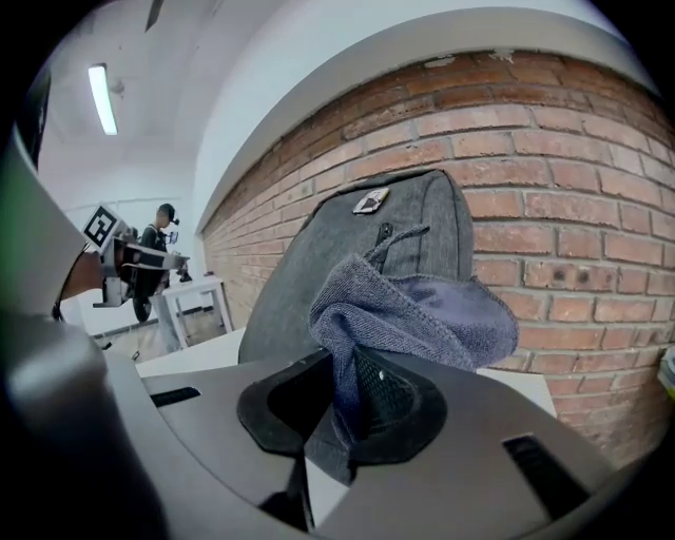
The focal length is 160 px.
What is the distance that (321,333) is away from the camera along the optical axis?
10.1cm

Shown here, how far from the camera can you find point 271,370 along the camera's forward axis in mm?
67

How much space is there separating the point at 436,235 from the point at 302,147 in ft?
1.760

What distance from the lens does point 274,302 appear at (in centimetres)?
18.3

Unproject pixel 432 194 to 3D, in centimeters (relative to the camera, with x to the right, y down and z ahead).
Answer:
(10.3, -8.6, 16.2)

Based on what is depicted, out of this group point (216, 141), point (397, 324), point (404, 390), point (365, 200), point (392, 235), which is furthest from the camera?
point (216, 141)

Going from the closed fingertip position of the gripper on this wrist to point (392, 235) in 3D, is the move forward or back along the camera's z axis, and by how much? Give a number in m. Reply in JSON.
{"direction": "forward", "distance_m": 0.042}

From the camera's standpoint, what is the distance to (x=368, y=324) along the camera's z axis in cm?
10.0

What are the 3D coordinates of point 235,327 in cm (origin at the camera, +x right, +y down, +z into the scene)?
(-111.8, 60.6, 141.3)

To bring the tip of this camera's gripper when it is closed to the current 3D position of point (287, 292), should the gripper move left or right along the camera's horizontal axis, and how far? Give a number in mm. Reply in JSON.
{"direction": "left", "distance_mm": 59}

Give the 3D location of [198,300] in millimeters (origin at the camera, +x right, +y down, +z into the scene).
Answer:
(-2762, 594, 2397)

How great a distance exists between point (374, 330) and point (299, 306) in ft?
0.296

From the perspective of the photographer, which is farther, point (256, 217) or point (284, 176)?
point (256, 217)

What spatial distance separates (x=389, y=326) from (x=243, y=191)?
1052mm

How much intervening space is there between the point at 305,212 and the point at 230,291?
49.56 inches

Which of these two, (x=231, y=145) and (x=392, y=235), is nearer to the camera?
(x=392, y=235)

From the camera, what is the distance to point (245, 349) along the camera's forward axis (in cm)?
18.1

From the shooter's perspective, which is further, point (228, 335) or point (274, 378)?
point (228, 335)

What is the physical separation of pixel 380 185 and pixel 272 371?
0.294 meters

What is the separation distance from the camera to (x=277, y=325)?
160mm

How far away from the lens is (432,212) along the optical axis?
0.148m

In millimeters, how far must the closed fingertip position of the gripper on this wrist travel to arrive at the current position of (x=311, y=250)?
132

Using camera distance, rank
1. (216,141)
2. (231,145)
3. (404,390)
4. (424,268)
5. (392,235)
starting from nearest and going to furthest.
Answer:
(404,390)
(424,268)
(392,235)
(231,145)
(216,141)

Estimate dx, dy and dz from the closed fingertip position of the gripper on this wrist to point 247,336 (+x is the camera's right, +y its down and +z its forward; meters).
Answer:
(-0.125, 0.040, 0.083)

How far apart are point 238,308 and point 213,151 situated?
112.8cm

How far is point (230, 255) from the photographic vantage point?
3.589 feet

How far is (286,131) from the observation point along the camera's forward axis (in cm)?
46.7
